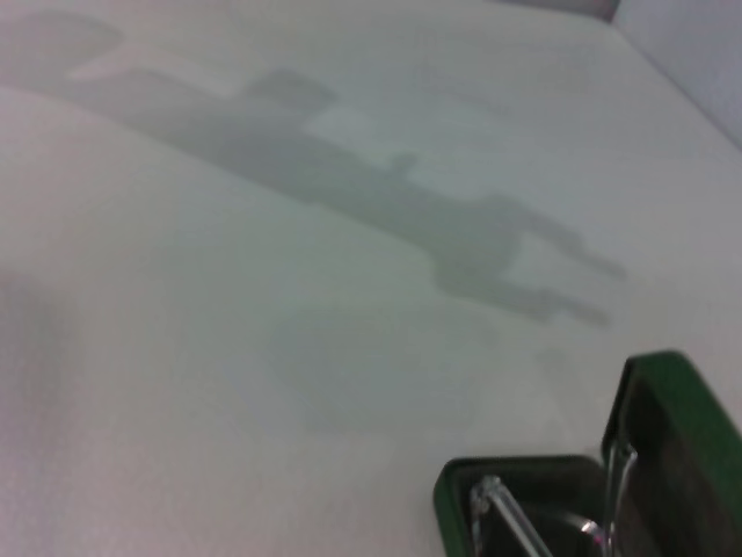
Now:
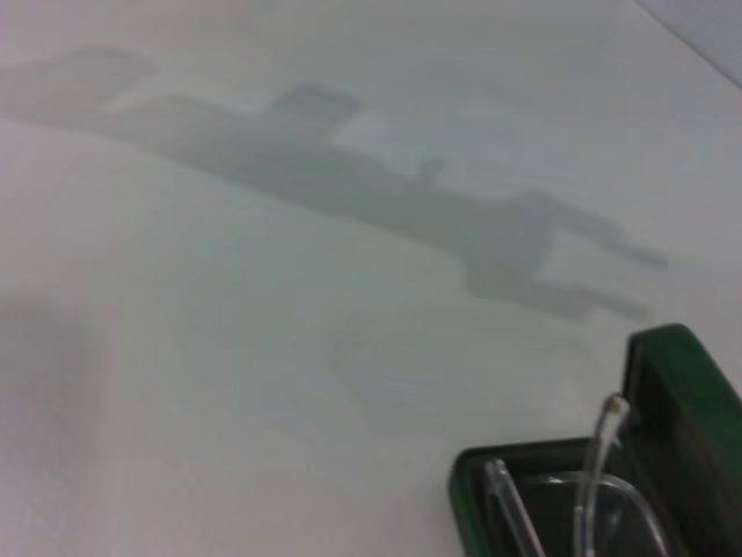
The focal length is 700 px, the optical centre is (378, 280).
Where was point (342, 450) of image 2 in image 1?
[327, 454]
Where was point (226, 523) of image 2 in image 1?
[206, 521]
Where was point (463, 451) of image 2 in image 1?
[451, 461]
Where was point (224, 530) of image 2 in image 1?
[204, 528]
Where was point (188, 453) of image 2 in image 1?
[169, 446]
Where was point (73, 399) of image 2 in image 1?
[51, 382]
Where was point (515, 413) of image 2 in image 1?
[499, 428]
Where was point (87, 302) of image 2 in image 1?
[69, 281]
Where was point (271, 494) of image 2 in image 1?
[254, 494]
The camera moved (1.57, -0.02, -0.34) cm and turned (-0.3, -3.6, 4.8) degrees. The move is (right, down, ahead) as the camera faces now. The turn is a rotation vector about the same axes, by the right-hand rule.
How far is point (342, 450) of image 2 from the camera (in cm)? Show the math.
In image 1: (327, 454)
Lens distortion: small
With the camera's turn undone = (327, 454) rotated by (0.3, 3.6, -4.8) degrees = (386, 452)
Parallax in x = 386 − 342 = 44 px
Pixels from centre = 386 − 378 = 8 px
Depth = (focal length × move right − pixels from centre × move ahead) ÷ parallax = (700 × 1.57 − 8 × (-0.34)) ÷ 44 = (1099 − (-2.72)) ÷ 44 = 1101.72 ÷ 44 = 25.0 cm
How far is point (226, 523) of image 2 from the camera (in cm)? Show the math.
In image 1: (206, 521)
Lens distortion: small
With the camera's turn undone = (206, 521) rotated by (0.3, 3.6, -4.8) degrees = (272, 525)
Parallax in x = 272 − 226 = 46 px
Pixels from centre = 272 − 378 = -106 px
Depth = (focal length × move right − pixels from centre × move ahead) ÷ parallax = (700 × 1.57 − (-106) × (-0.34)) ÷ 46 = (1099 − 36.04) ÷ 46 = 1062.96 ÷ 46 = 23.1 cm
